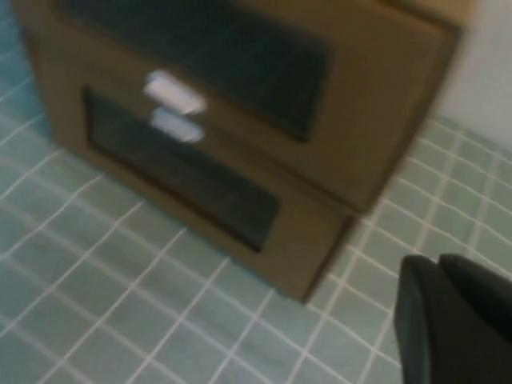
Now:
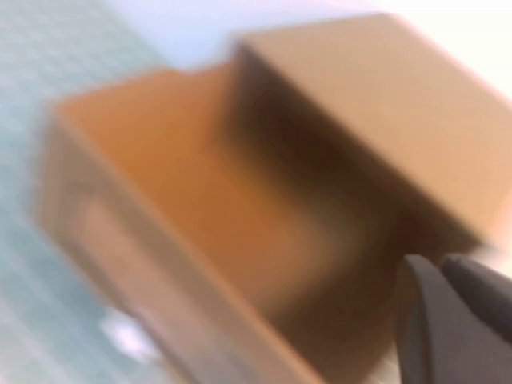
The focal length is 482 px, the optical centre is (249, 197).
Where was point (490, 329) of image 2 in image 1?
on the gripper
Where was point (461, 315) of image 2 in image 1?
on the gripper
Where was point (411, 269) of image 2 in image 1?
on the gripper
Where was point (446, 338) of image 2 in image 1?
on the gripper
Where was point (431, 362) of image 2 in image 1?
on the gripper
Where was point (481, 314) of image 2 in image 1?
on the gripper
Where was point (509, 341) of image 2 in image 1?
on the gripper
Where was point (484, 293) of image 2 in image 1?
on the gripper
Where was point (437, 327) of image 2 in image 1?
on the gripper
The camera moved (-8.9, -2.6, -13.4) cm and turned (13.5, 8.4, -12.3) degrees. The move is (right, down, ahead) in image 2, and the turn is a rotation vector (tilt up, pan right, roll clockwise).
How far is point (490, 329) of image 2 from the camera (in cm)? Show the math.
Match in image 1: it moves with the camera, so can't triangulate
Depth by eye ~ 8.0 cm
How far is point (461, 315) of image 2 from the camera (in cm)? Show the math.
Match in image 1: it moves with the camera, so can't triangulate
Depth by eye ~ 8.1 cm
